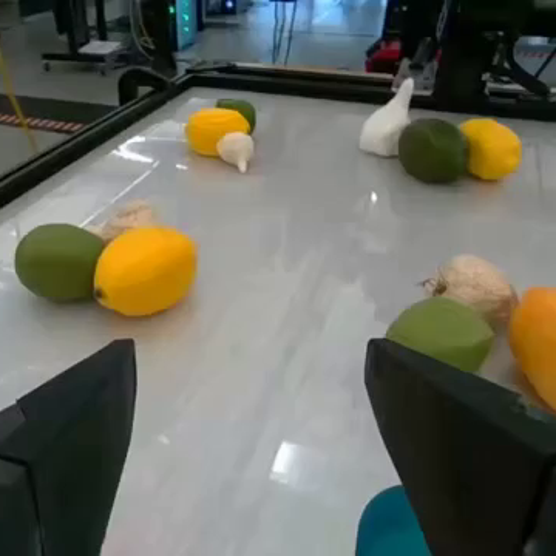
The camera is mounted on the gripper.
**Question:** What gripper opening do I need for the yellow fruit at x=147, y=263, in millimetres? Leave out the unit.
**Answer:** 60

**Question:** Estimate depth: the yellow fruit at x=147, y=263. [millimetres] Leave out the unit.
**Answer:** 291

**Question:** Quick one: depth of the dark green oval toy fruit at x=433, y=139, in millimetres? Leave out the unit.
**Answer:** 438

